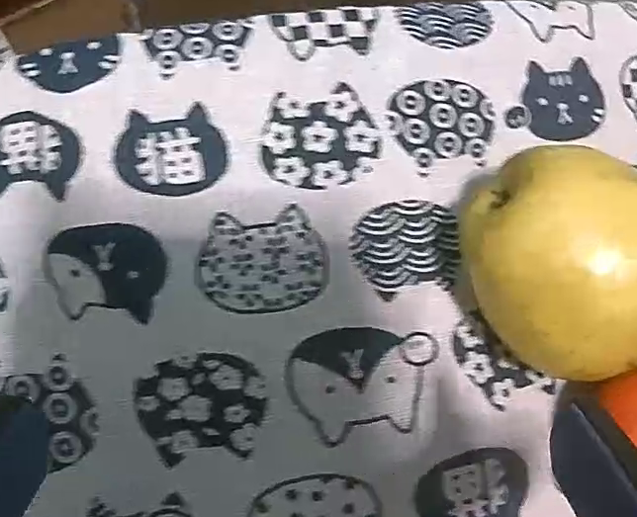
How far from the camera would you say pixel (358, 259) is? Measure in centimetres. The depth is 20.2 cm.
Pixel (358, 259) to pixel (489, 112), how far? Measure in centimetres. About 7.6 cm apart.
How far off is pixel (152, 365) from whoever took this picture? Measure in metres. 0.176 m from the camera.
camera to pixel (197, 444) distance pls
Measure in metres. Depth: 0.170 m.
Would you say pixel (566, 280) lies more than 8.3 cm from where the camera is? yes
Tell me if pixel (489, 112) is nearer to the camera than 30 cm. yes
